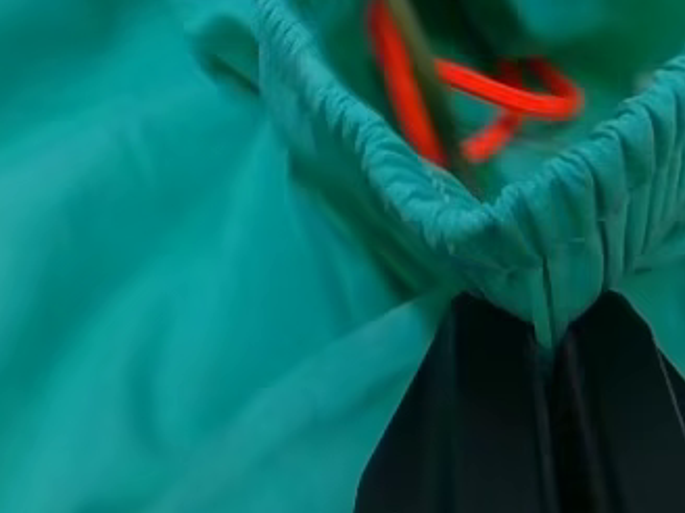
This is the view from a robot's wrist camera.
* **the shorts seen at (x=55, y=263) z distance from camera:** 14 centimeters
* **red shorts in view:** NO
